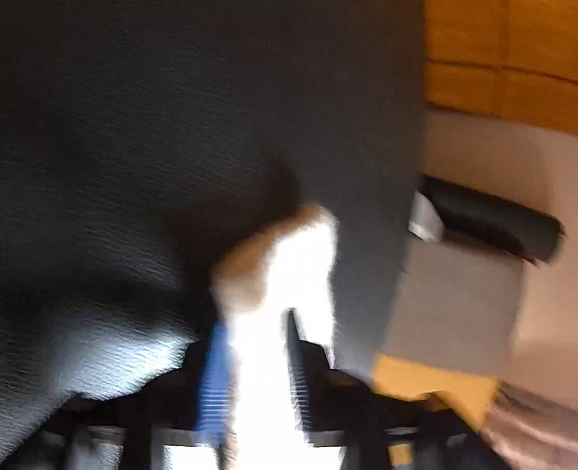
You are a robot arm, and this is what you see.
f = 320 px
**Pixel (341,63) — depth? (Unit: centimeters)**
18.3 cm.

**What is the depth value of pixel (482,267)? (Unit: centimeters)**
84.0 cm.

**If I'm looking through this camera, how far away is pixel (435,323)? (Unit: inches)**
33.8 in.

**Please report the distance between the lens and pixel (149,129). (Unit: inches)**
3.4 in.

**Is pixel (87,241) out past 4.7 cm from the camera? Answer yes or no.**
Yes.

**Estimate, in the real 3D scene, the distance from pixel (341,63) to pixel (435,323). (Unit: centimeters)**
87.3 cm.

